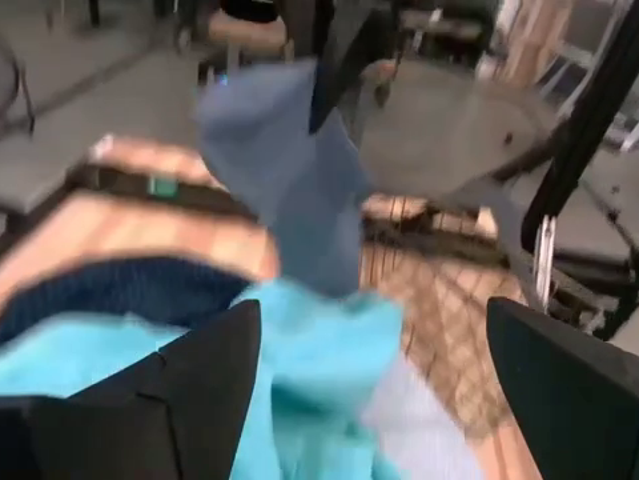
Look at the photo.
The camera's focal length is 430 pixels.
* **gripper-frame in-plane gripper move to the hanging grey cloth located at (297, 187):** 4 centimeters left, 0 centimeters up.
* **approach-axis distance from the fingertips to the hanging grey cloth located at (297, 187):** 15 centimeters.
